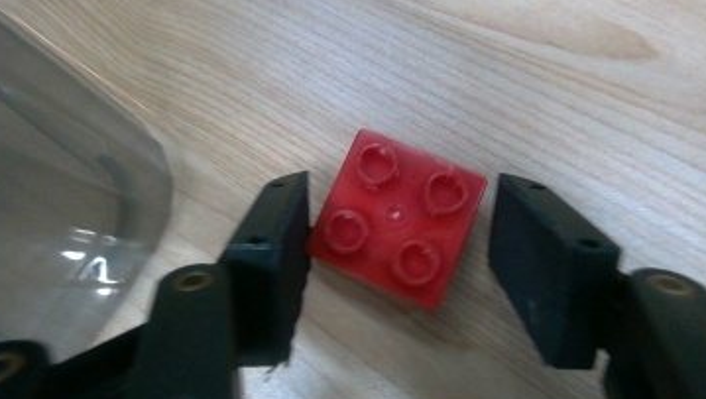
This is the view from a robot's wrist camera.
[request] How far from point (439, 12) is point (516, 284)? (Unit: m)
[reply] Approximately 0.083 m
[request] What's the camera's distance to point (663, 146)? (Unit: m)
[reply] Approximately 0.110 m
[request] What's the camera's distance to point (439, 12)? (Unit: m)
[reply] Approximately 0.124 m
